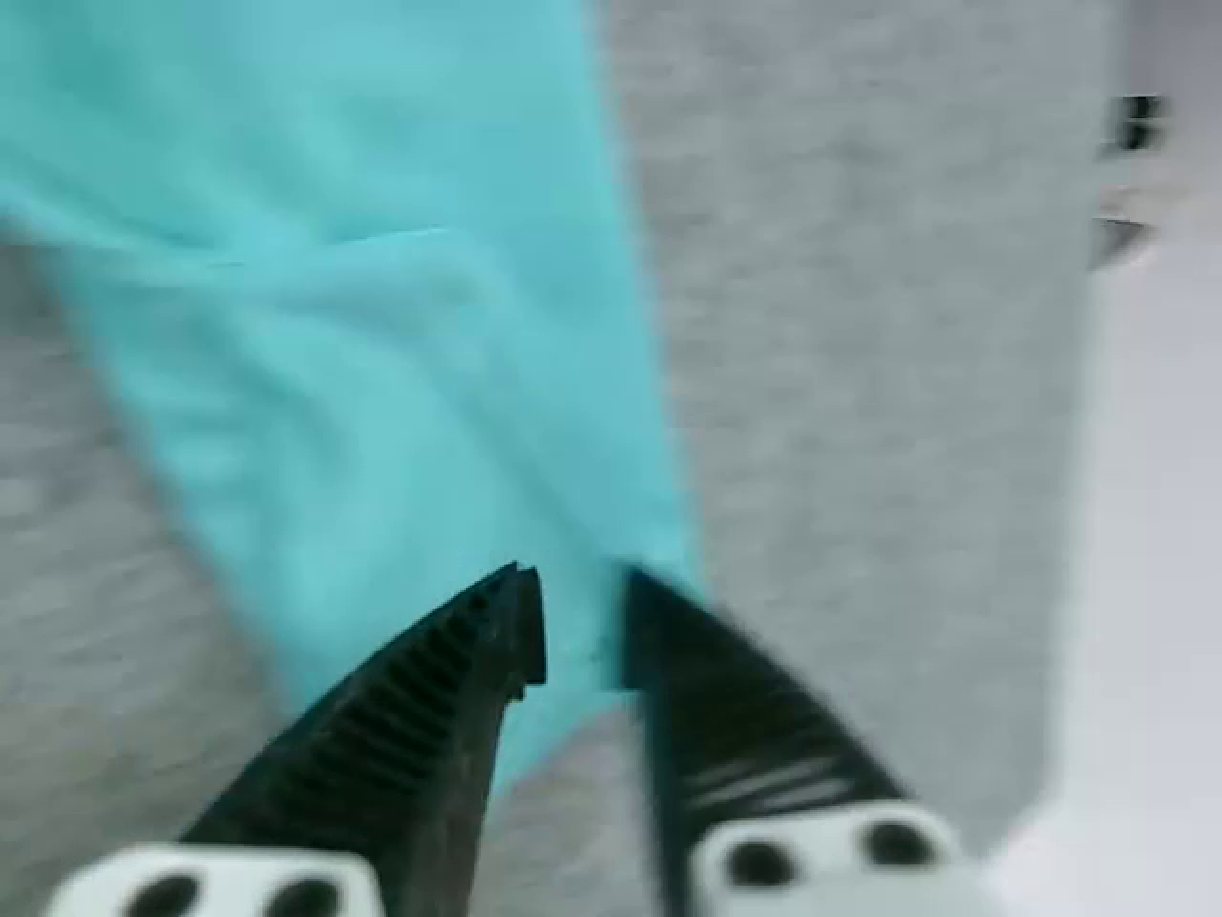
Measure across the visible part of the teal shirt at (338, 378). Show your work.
Actual size: about 12.1 cm
Edges: (126, 421), (650, 316)
Size in pixels = sqrt((650 - 126)^2 + (421 - 316)^2) = 534 px
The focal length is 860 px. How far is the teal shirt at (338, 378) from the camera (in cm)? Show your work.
Distance from the camera = focal length * actual size / size in pixels = 860 * 12.1 / 534 = 19.5 cm
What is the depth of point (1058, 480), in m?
0.40
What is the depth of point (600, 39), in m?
0.19
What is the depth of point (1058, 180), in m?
0.31
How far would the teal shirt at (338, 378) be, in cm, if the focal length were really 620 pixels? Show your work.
Distance from the camera = focal length * actual size / size in pixels = 620 * 12.1 / 534 = 14.0 cm
